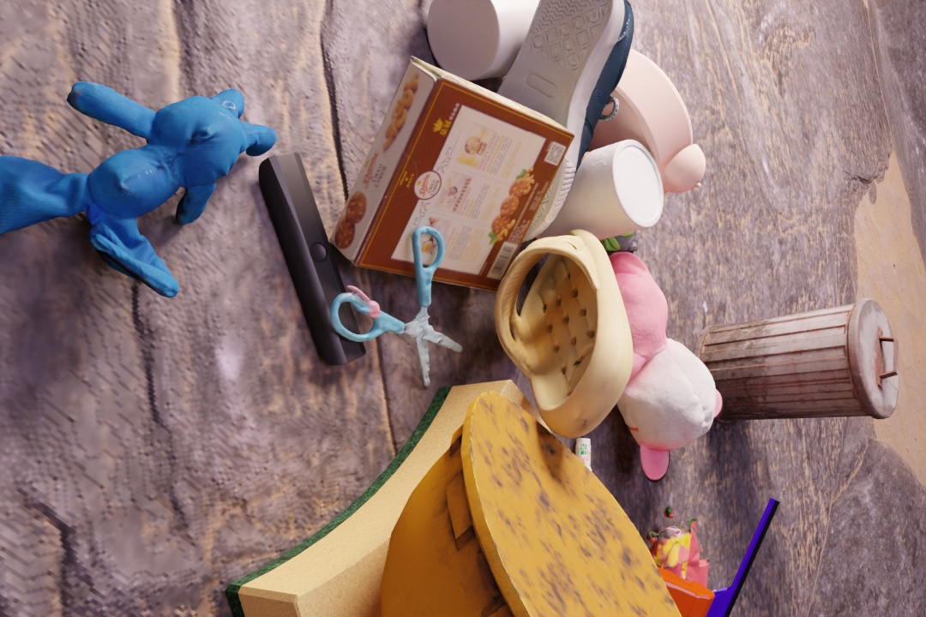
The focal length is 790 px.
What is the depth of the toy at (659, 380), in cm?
77.7
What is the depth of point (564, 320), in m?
0.560
